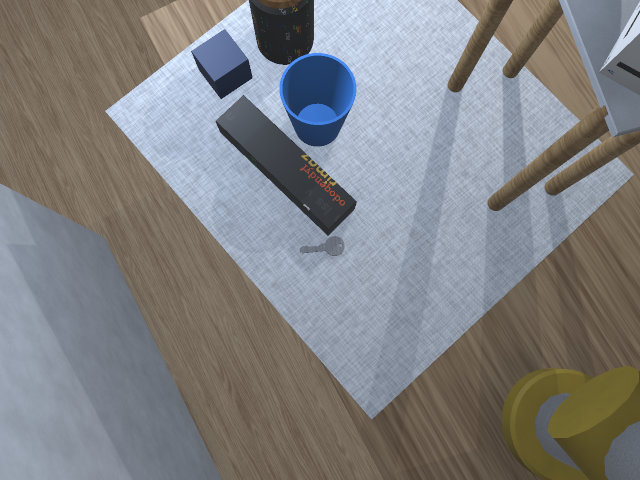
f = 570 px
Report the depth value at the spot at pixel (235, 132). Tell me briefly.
Close to 65.0 cm.

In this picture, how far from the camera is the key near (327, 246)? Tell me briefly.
66.1 cm, roughly.

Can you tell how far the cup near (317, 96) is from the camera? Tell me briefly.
Depth: 67.7 cm.

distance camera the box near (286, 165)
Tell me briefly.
Estimated at 64.3 cm.

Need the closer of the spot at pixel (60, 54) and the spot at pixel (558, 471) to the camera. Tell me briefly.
The nearer one is the spot at pixel (558, 471).

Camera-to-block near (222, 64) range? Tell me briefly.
I'd estimate 65.4 cm.

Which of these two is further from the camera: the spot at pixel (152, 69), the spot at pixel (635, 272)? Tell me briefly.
My answer is the spot at pixel (152, 69).

